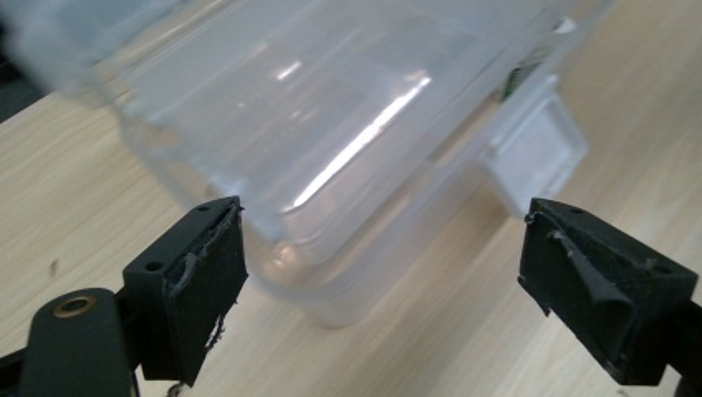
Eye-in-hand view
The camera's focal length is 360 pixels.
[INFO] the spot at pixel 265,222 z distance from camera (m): 0.29
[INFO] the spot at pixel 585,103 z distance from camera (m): 0.31
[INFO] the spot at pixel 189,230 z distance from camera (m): 0.08
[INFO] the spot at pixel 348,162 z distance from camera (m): 0.31
